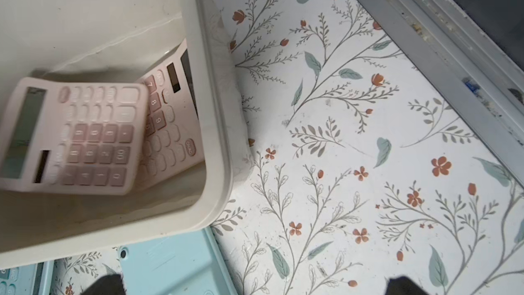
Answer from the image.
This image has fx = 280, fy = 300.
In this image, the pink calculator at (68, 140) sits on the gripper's left.
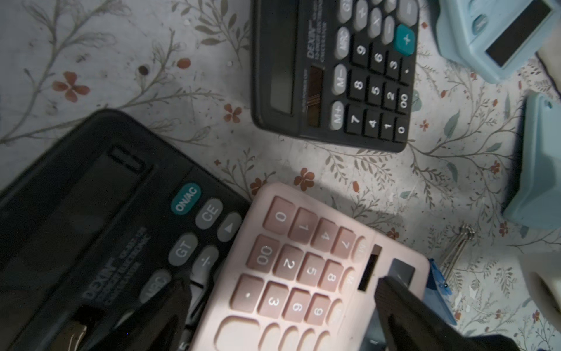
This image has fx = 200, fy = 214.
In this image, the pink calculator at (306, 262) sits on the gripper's right.
